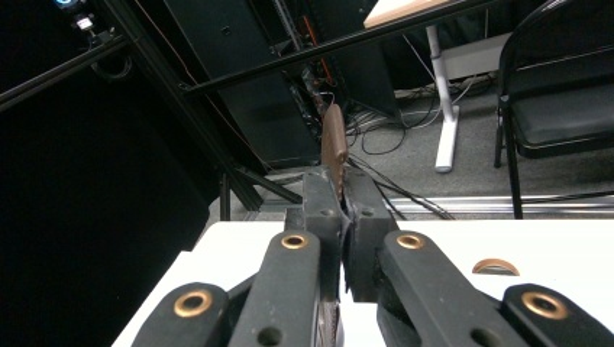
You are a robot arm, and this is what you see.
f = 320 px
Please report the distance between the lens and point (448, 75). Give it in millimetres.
1495 millimetres
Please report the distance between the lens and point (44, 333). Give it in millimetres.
1058 millimetres
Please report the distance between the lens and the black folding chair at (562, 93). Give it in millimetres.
839 millimetres
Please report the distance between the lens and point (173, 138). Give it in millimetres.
1516 millimetres
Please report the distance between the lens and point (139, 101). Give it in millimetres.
1378 millimetres
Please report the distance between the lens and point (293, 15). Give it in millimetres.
1849 millimetres
